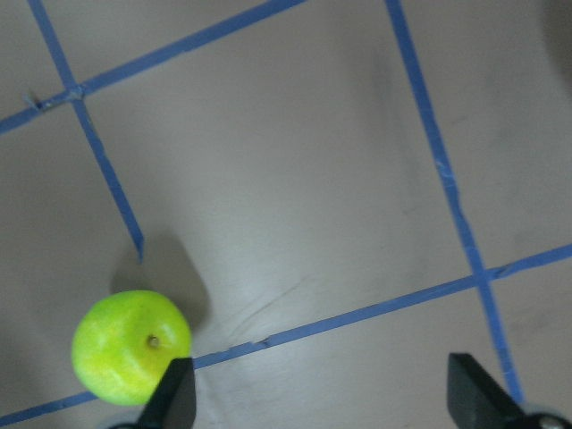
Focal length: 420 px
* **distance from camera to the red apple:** no red apple visible
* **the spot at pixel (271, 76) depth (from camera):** 11.8 inches
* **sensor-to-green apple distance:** 11.2 inches
